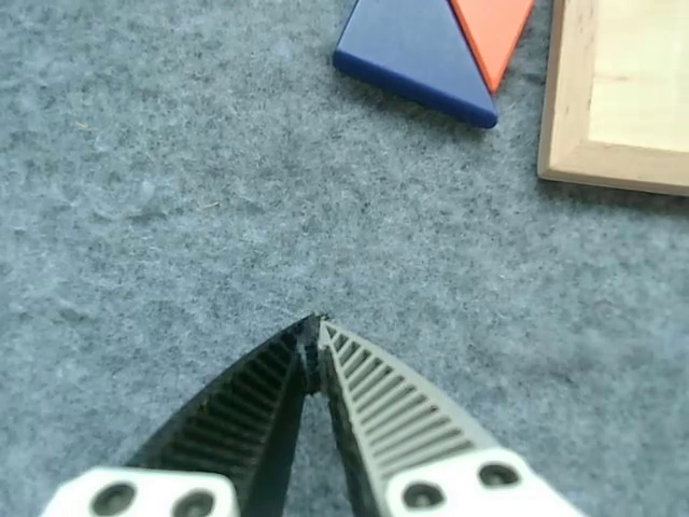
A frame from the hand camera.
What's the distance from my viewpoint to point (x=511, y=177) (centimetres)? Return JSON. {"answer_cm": 13.6}
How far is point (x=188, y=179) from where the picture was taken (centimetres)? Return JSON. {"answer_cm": 14.1}
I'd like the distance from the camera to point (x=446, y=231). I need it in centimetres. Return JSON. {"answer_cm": 13.7}
